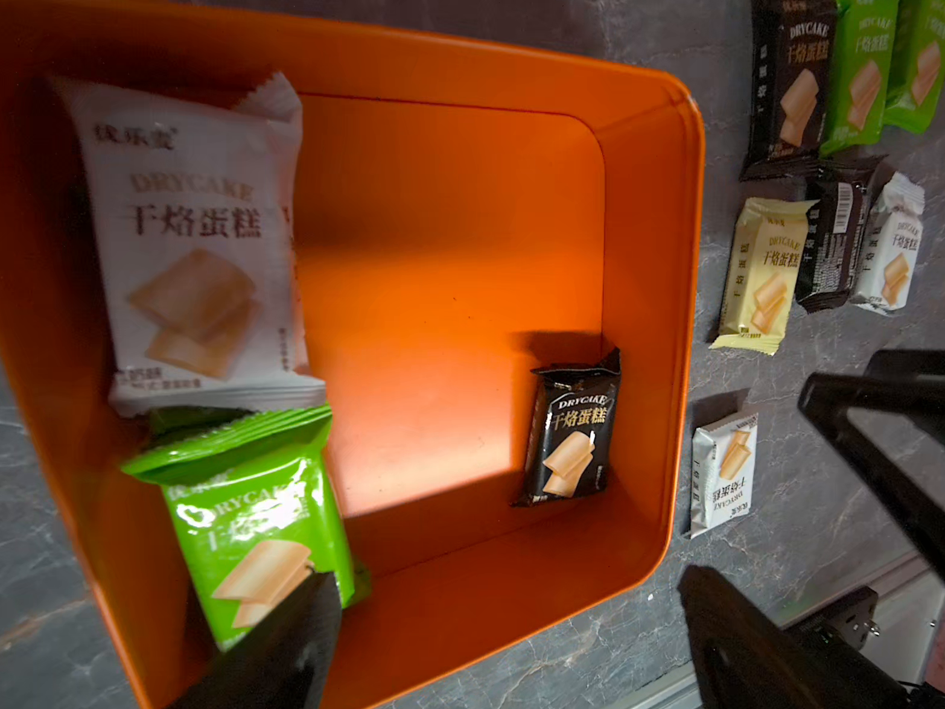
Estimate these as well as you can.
Q1. Is the list [the green packet at (248, 493), the black cookie packet at (839, 182)] already sorted by image x from largest to smallest, with x growing rightward?
A1. no

Q2. To slide the green packet at (248, 493) away from the centre of the photo, which side of it should I push, left or right?
A2. right

Q3. If you covered the right half of this photo with your hand, would most of the black cookie packet at (839, 182) still be visible?
A3. no

Q4. To bring the camera into contact with one of the black cookie packet at (839, 182) or the green packet at (248, 493), which needs more travel?
A4. the black cookie packet

